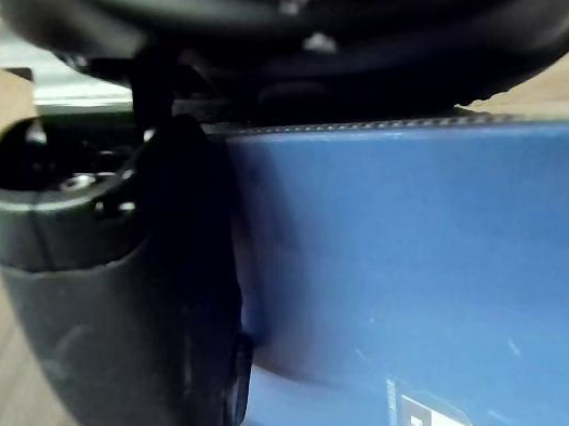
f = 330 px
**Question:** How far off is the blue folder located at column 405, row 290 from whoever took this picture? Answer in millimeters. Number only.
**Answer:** 64

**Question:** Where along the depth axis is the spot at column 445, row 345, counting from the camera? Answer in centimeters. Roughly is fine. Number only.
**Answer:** 6

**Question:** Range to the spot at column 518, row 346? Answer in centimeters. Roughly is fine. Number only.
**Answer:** 6

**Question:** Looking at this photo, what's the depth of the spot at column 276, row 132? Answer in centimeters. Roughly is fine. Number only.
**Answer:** 6

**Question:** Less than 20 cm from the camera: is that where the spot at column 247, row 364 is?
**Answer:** yes

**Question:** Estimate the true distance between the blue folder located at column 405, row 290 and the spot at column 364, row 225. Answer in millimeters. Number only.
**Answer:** 15

